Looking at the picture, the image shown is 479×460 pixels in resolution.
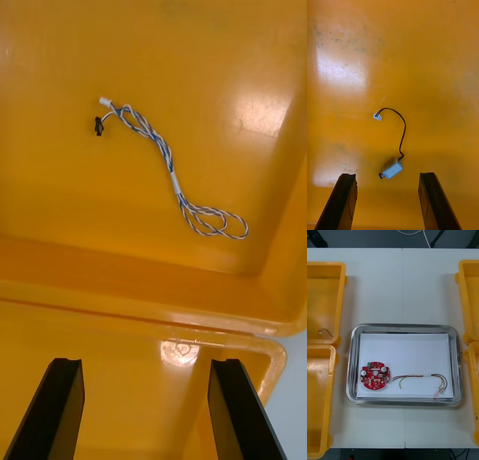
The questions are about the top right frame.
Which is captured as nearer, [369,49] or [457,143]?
[369,49]

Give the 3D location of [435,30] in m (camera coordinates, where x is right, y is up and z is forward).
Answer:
(0.044, 0.077, 0.132)

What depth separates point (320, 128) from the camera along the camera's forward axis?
5.63 inches

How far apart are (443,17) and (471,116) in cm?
10.2

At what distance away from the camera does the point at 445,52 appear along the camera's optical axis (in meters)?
0.136

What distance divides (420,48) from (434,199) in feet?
0.403

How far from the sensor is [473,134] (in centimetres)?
15.3

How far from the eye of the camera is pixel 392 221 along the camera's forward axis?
0.548 ft

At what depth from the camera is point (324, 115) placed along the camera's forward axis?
14.1 cm

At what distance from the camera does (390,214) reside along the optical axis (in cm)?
16.5

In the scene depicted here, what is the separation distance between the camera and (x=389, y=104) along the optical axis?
14.2cm

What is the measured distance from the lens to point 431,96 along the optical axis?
5.64 inches

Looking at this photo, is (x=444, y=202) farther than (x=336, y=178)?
No

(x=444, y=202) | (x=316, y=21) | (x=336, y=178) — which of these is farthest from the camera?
(x=336, y=178)

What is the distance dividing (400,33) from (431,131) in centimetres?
10.2

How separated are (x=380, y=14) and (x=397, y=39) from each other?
2.6 cm

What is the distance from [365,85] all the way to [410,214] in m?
0.158

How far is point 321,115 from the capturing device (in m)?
0.141

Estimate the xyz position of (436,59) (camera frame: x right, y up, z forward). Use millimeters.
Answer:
(46, 51, 137)

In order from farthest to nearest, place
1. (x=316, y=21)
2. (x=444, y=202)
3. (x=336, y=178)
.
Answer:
(x=336, y=178), (x=316, y=21), (x=444, y=202)

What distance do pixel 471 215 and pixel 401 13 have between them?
239mm

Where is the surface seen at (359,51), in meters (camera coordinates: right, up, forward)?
(-0.028, 0.056, 0.132)
